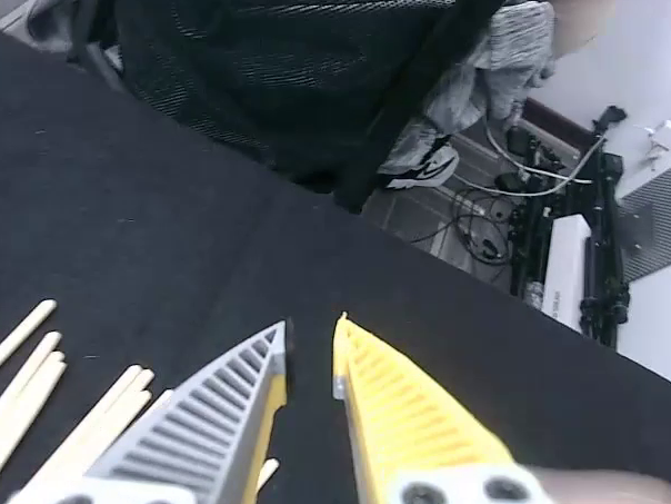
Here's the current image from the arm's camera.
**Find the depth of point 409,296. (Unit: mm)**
345 mm.

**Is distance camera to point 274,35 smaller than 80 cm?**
Yes

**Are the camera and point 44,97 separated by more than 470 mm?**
No

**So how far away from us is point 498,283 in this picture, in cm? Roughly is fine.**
Point 498,283 sits about 143 cm away.

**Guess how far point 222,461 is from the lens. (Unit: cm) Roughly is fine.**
The depth is 8 cm.

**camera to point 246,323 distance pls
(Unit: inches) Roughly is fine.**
Maybe 12 in.

